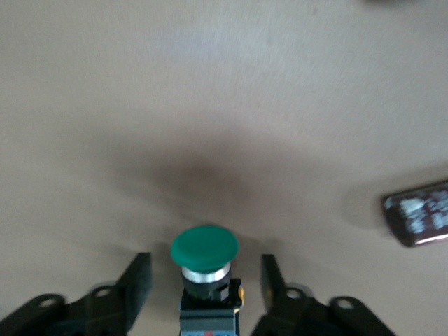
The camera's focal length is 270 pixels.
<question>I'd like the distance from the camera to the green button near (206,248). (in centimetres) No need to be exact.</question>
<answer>15 centimetres</answer>
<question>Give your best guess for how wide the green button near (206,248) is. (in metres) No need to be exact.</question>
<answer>0.04 metres</answer>
